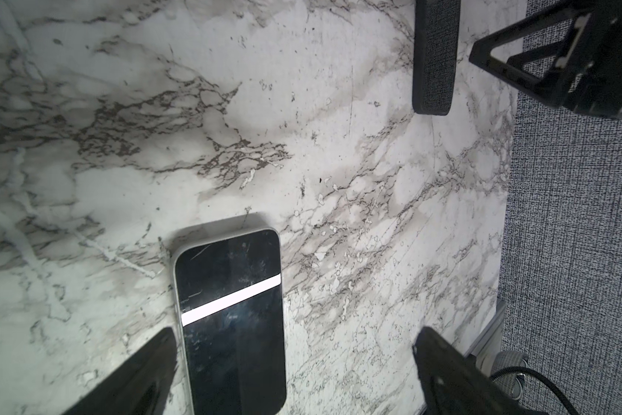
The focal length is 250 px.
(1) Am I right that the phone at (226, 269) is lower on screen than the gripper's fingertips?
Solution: No.
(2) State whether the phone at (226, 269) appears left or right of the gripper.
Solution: Left.
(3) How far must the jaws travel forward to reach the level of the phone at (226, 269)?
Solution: 61 millimetres.
